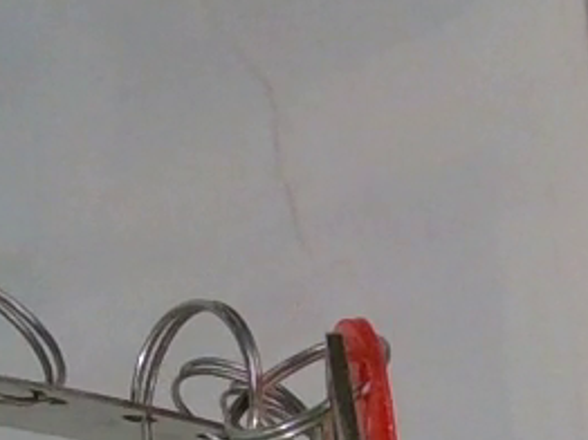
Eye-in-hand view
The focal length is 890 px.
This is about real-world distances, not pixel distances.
pixel (144, 313) / pixel (3, 275) distance = 5.6 centimeters.
distance camera to pixel (526, 191) = 52.9 centimeters.
pixel (90, 30) z-depth = 35.1 centimeters.
nearer to lens (pixel (521, 84) / pixel (144, 313)) = Pixel (144, 313).
depth at pixel (299, 221) = 40.2 centimeters.
measured distance pixel (90, 30) to pixel (526, 191) = 28.7 centimeters.
